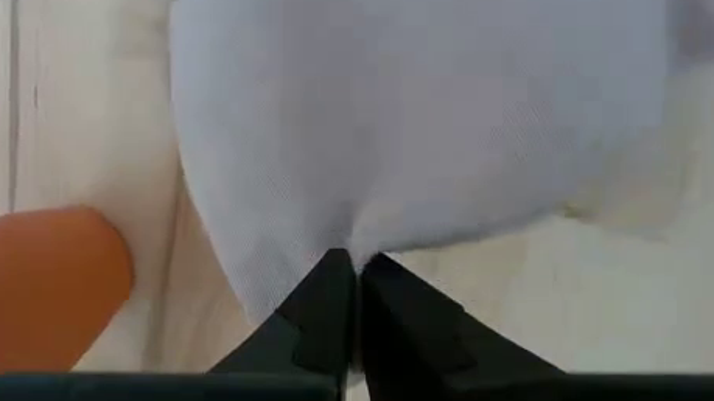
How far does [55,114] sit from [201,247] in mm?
84

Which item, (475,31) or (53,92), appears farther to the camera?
(53,92)

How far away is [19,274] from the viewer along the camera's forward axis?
0.15m

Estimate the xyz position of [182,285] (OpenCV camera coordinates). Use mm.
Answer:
(-75, 36, 211)

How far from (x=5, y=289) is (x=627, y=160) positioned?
0.647ft

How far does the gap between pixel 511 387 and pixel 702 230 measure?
6.10 inches

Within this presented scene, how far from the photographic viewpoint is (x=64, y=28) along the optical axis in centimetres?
18.8

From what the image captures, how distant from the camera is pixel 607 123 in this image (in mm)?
161

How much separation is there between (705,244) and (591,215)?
0.112 ft

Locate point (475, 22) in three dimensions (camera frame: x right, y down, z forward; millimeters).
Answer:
(35, -53, 153)

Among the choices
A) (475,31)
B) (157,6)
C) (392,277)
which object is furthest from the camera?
(157,6)

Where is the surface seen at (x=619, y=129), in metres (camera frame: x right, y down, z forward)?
(0.080, -0.022, 0.162)

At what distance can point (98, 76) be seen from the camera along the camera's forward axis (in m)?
0.19

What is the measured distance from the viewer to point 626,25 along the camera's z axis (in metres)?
0.15

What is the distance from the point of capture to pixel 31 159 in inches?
8.19

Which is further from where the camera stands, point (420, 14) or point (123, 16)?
point (123, 16)

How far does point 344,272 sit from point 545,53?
10.1cm

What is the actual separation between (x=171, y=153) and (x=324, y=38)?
7.9cm

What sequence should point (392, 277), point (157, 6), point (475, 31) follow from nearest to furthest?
1. point (392, 277)
2. point (475, 31)
3. point (157, 6)

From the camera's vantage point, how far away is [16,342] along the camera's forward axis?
5.52 inches

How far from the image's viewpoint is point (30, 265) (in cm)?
15.7

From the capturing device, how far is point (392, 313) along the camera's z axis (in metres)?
0.08
